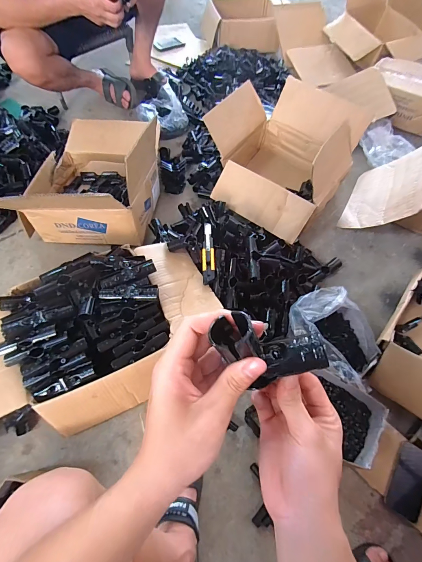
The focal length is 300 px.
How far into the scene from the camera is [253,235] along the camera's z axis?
0.84 meters

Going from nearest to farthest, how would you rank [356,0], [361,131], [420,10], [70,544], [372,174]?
[70,544] < [361,131] < [372,174] < [420,10] < [356,0]

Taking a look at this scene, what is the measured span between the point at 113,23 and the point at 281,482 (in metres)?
1.27

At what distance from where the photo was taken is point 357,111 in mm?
968

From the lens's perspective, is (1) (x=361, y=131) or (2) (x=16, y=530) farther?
(1) (x=361, y=131)

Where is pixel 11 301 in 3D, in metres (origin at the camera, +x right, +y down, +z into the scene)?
(-0.455, 0.048, 0.681)

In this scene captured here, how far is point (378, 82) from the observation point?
1.21m

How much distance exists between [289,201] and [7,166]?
935 millimetres

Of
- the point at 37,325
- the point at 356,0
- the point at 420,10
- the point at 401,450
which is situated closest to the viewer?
the point at 37,325

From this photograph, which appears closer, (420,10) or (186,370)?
(186,370)

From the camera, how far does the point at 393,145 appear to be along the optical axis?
1191 millimetres

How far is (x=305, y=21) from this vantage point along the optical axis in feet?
5.29

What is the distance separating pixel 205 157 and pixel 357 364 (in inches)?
34.38

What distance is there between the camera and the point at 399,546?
611mm

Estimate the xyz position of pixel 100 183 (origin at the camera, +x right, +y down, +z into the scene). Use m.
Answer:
(-0.367, -0.323, 0.990)

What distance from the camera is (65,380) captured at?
0.61 m

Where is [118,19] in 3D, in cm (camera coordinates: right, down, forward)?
(-29.5, -83.2, 94.7)

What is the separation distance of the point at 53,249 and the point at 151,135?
1.529ft

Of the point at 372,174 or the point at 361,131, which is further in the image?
the point at 372,174

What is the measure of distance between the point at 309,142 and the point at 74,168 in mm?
842

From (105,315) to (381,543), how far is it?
2.461ft

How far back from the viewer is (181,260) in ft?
2.61

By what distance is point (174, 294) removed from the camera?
2.382 ft
